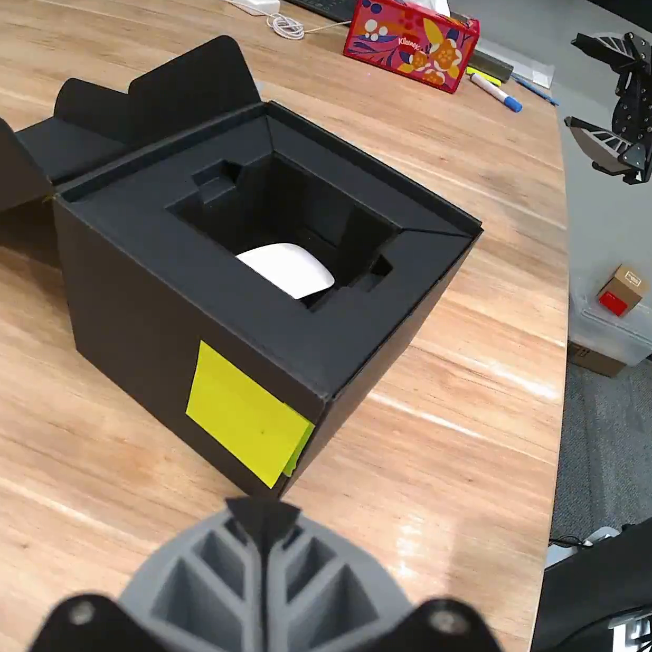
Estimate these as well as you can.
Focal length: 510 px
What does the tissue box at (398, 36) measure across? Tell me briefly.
I'd put it at 12.1 cm.
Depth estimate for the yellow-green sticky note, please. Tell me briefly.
That's 31.3 cm.
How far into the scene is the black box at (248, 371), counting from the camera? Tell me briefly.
Approximately 28.8 cm.
